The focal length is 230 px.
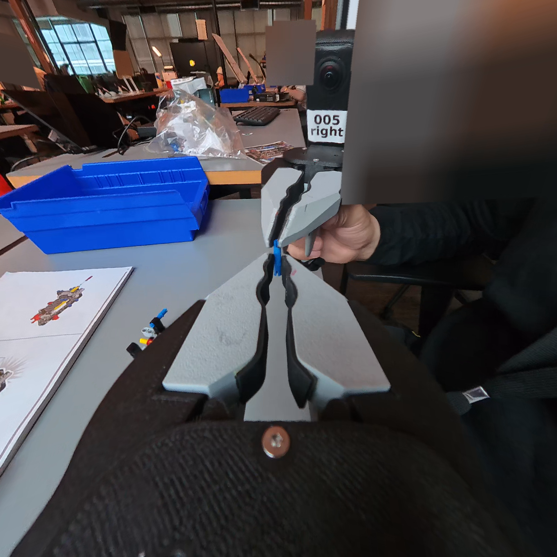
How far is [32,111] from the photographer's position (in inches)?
25.09

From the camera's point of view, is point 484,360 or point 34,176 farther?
point 34,176

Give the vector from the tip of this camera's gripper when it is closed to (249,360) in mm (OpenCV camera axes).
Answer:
(-9, 40, -81)

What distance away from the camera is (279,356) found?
10.00 inches

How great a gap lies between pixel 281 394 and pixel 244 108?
2.809 meters

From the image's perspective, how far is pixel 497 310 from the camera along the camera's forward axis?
0.238 meters

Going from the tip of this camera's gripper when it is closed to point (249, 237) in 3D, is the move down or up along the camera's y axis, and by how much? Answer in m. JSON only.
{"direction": "up", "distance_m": 0.063}

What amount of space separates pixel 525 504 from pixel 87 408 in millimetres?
339

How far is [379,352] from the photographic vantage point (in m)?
0.074

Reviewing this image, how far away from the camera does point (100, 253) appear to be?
1.380 feet

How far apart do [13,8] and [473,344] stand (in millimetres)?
8194

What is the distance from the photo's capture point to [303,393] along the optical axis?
0.074m

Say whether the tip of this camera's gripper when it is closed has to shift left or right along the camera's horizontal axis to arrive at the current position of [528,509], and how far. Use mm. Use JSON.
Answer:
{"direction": "right", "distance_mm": 150}

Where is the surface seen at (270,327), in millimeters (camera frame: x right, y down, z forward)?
(-9, 59, 284)

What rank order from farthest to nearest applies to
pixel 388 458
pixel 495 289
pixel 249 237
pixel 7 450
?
pixel 249 237 → pixel 495 289 → pixel 7 450 → pixel 388 458

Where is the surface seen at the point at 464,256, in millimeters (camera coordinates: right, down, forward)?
(298, -35, 375)

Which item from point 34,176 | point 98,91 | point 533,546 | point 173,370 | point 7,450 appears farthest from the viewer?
point 98,91

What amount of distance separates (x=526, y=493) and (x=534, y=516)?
1.0 cm

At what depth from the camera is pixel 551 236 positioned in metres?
0.189

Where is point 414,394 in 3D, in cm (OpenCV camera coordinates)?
(3.6, 3.1, 6.3)

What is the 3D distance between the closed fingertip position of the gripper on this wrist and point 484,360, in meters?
0.215

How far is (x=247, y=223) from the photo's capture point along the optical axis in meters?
0.490

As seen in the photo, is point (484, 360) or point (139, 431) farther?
point (484, 360)

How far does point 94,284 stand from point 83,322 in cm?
8.0

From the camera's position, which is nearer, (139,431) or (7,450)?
(139,431)

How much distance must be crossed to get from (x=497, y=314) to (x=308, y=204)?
0.237m

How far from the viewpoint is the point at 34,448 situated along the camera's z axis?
0.196 meters
